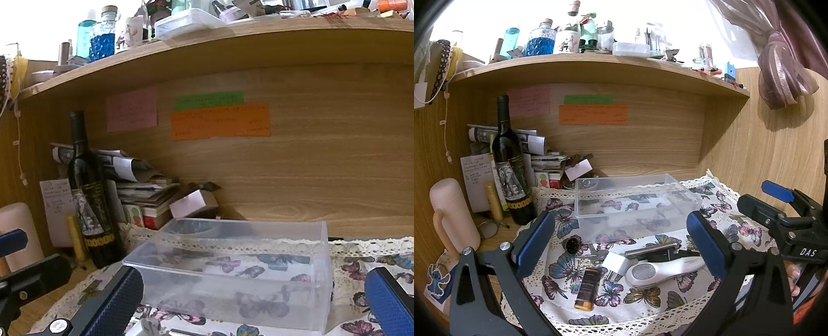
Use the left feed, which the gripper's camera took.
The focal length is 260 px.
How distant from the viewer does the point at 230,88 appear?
0.495 meters

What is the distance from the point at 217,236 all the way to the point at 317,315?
24.3cm

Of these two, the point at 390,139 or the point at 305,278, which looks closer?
the point at 305,278

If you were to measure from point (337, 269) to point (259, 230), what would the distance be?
144 mm

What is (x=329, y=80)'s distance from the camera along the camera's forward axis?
16.64 inches

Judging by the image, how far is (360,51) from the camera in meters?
0.307

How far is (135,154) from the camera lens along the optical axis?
60.5 centimetres

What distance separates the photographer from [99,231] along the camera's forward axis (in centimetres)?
44.2

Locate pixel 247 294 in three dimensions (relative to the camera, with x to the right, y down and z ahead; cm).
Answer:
(4.0, 13.6, 26.1)

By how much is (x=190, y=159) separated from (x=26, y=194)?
36.5cm

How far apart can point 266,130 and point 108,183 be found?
31.1 cm

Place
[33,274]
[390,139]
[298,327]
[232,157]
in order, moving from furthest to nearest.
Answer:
[232,157] → [390,139] → [298,327] → [33,274]

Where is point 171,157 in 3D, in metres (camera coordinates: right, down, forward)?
(-0.076, -0.023, 0.571)

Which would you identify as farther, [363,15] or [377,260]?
[377,260]

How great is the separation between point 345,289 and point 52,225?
1.894 ft

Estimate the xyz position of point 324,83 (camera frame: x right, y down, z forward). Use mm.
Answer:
(205, -159, 428)

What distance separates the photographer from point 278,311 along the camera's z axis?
251mm

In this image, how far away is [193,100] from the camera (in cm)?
52.7

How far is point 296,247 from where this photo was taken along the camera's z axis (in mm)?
427

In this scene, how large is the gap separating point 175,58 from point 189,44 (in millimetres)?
70

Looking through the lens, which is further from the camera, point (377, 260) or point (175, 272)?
point (377, 260)

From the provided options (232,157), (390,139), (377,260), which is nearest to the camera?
(377,260)

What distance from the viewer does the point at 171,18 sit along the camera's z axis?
0.864 feet
